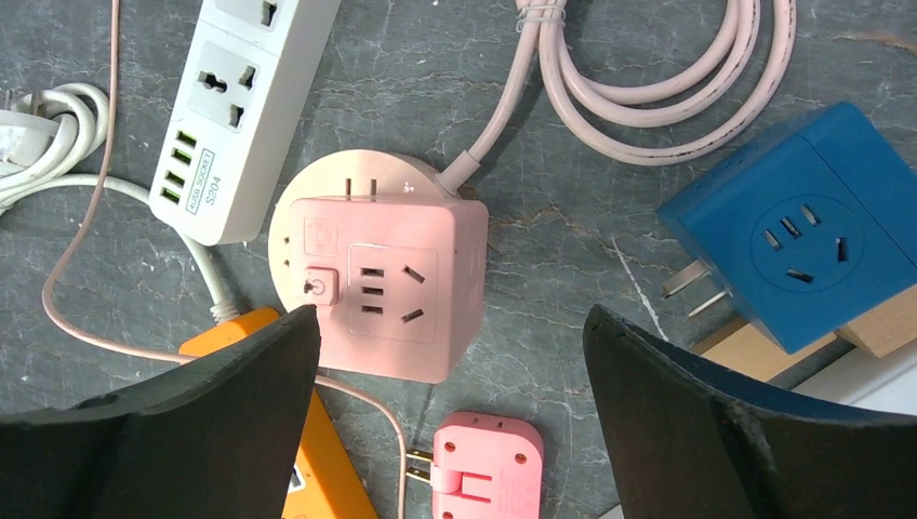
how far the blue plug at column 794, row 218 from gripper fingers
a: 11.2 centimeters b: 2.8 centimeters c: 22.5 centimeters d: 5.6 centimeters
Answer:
a
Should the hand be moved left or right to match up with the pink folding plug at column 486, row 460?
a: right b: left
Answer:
a
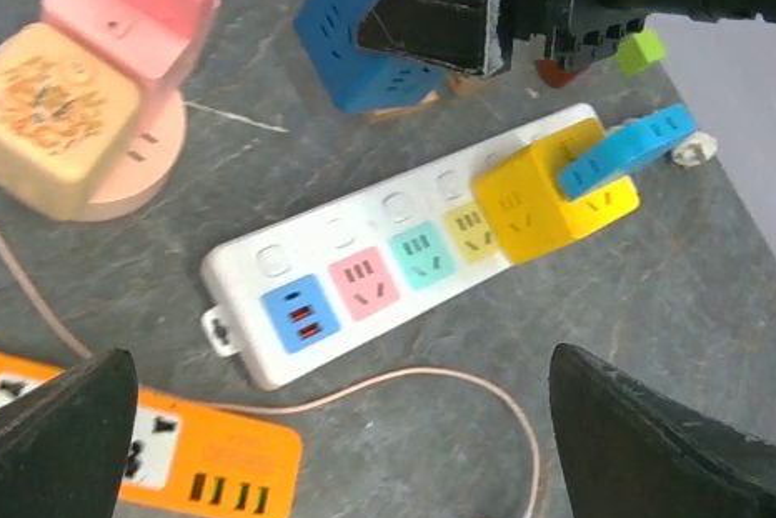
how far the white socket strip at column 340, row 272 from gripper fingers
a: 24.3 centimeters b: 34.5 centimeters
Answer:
a
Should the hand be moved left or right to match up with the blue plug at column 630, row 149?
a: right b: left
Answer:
a
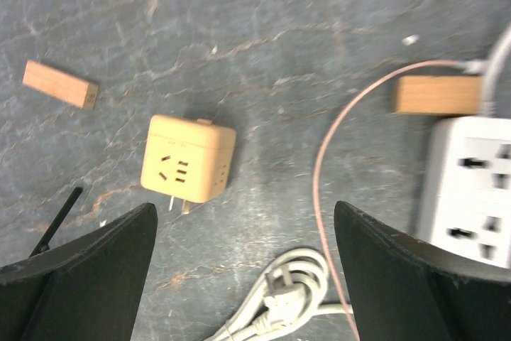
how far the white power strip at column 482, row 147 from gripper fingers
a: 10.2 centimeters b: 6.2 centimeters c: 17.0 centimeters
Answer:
c
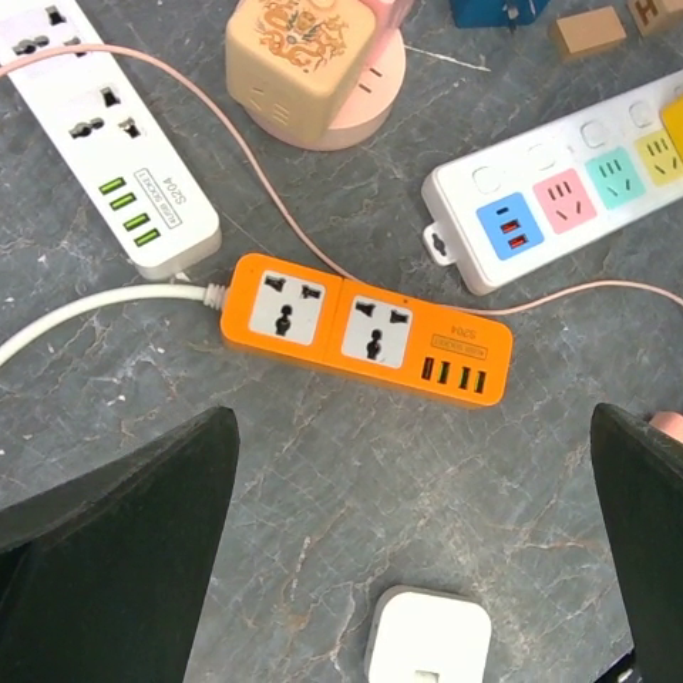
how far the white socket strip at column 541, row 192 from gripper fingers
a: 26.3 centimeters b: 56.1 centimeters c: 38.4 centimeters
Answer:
a
